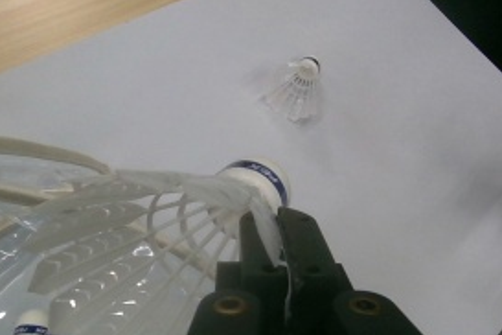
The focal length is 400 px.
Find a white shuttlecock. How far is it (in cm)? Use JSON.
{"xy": [293, 98], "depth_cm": 44.5}
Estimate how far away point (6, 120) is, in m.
0.357
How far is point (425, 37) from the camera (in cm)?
53.1
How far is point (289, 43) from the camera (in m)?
0.470
